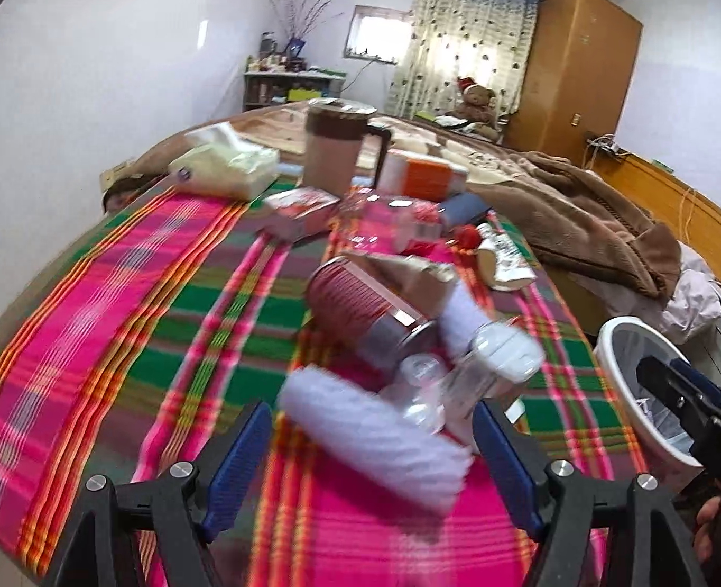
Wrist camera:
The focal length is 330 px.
Question: how far away is pixel 170,333 from the camera in this shot
(Unit: meters)
Answer: 0.213

Question: I'd like the distance from the camera to pixel 601,246. (Unit: meters)
Answer: 0.659

Question: From the camera, how far is pixel 533,200 in meters?
Answer: 0.718

Question: Please report the distance between the lens and pixel 299,84. (Unit: meters)
Answer: 2.168

Question: Need depth of pixel 315,144 from the camera. (Unit: meters)
Answer: 0.391

Question: Measure the straight-line distance from pixel 490,102 to pixel 390,482. (Unit: meters)
Answer: 2.856

Question: Distance from pixel 315,144 to pixel 299,84 in meters?
Answer: 2.343

Question: camera to pixel 490,102 distance pls
(Unit: meters)
Answer: 2.202

